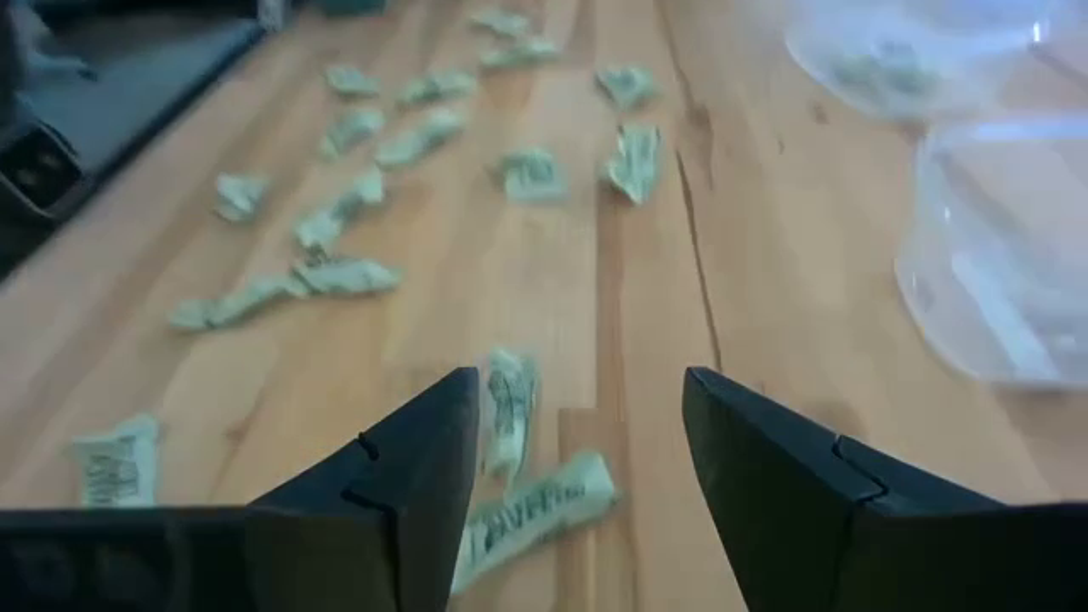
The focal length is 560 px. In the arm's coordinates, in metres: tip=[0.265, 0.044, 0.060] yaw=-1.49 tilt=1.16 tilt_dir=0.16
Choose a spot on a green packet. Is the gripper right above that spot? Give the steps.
Green packet: pixel (568, 498)
Going straight down, the gripper lands at: (621, 546)
Error right in the image ≈ -0.015 m
Error up in the image ≈ 0.015 m
Image right, in the arm's axes = (cos(yaw), sin(yaw)) = (cos(-1.49), sin(-1.49)) = (0.081, -0.997)
Image up, in the arm's axes = (-sin(yaw), cos(yaw)) = (0.997, 0.081)
Move = error right × image right + error up × image up = -0.015 × (0.081, -0.997) + 0.015 × (0.997, 0.081) = (0.014, 0.016) m
Goal = tip + move = (0.265, 0.044) + (0.014, 0.016) = (0.279, 0.060) m
Distance to move = √(0.014² + 0.016²) = 0.021 m
Lined up (within 0.02 m)? 0.021 ≥ 0.02, so no
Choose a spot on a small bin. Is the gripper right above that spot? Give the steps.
Small bin: pixel (991, 264)
Going straight down, the gripper lands at: (621, 546)
Error right in the image ≈ 0.158 m
Error up in the image ≈ 0.102 m
Image right, in the arm's axes = (cos(yaw), sin(yaw)) = (cos(-1.49), sin(-1.49)) = (0.081, -0.997)
Image up, in the arm's axes = (-sin(yaw), cos(yaw)) = (0.997, 0.081)
Move = error right × image right + error up × image up = 0.158 × (0.081, -0.997) + 0.102 × (0.997, 0.081) = (0.114, -0.149) m
Goal = tip + move = (0.265, 0.044) + (0.114, -0.149) = (0.379, -0.105) m
Distance to move = √(0.114² + (-0.149)²) = 0.188 m
Lined up (within 0.02 m)? 0.188 ≥ 0.02, so no
